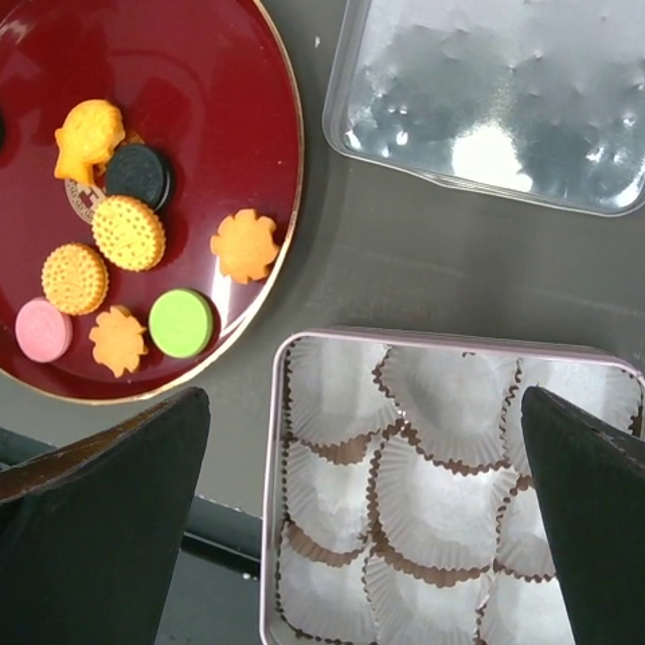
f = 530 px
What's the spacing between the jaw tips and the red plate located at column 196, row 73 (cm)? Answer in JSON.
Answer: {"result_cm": 28}
